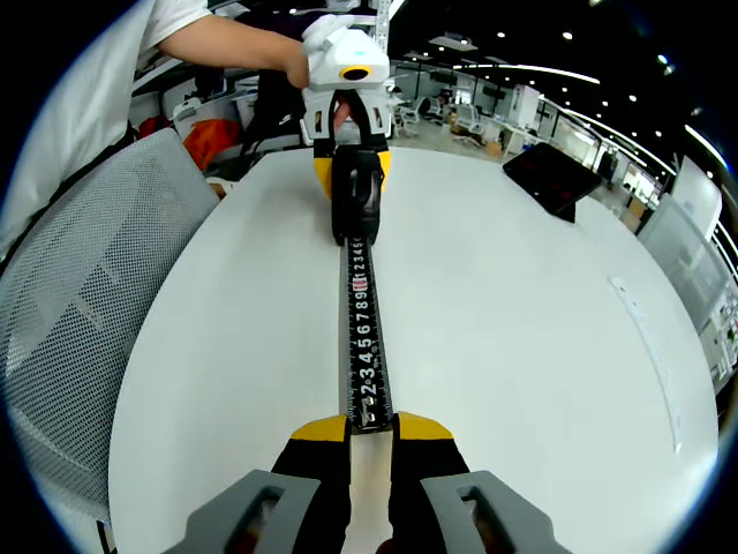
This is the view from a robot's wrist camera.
Input: How far is the spot at pixel [556, 386] from where the picture was taken? Answer in a sentence.
Output: It's about 5.5 inches away.
Input: The spot at pixel [578, 290] is how far from the camera? Tell me briefly.
Output: Around 8.5 inches.
Input: Tell me the distance from the camera to the spot at pixel [375, 211]. Answer in a sentence.
Output: It's about 8.1 inches away.
